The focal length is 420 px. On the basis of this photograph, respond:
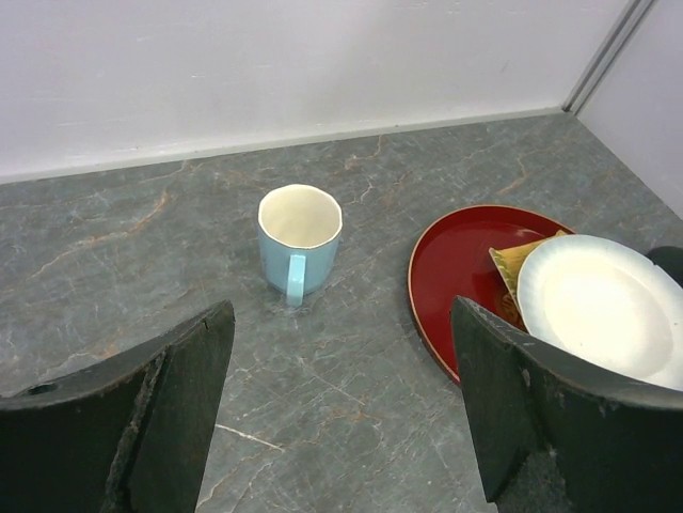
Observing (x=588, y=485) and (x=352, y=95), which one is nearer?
(x=588, y=485)

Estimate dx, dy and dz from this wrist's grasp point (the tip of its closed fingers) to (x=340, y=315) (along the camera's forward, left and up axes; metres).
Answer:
(0.327, 0.006, -0.047)

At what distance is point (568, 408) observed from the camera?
71 millimetres

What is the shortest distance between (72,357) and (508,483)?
1.435 feet

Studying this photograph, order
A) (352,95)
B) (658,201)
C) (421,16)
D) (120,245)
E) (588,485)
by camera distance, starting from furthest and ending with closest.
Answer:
(658,201), (352,95), (421,16), (120,245), (588,485)

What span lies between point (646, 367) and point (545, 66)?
1.839ft

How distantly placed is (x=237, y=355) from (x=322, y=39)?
16.63 inches

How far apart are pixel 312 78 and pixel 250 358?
0.40m

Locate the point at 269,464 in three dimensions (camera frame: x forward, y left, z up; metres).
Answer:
(0.377, 0.071, -0.187)

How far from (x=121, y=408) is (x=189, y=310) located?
40.2 cm

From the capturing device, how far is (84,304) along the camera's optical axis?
439 millimetres

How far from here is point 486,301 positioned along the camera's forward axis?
1.679 feet

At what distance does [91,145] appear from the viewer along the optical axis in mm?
551

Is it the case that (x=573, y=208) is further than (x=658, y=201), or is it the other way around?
(x=658, y=201)

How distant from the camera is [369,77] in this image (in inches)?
24.93

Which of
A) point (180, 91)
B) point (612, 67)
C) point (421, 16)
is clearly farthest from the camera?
point (612, 67)

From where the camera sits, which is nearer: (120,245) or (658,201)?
(120,245)

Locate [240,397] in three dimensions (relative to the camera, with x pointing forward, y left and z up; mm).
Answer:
(408, 105, -136)

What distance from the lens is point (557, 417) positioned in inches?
2.96

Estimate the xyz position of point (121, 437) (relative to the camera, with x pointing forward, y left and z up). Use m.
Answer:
(0.074, 0.041, -0.032)

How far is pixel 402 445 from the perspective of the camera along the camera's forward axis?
40.3 centimetres

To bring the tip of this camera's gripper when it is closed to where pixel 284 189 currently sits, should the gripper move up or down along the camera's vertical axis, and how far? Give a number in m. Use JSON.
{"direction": "up", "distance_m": 0.088}

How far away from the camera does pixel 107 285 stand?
0.46 m

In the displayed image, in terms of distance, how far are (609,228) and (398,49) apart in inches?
16.47

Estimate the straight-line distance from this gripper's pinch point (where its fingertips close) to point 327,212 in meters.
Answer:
0.29

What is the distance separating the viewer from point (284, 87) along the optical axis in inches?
23.36

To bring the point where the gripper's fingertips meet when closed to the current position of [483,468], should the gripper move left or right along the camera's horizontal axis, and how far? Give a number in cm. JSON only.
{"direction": "right", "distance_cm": 4.0}
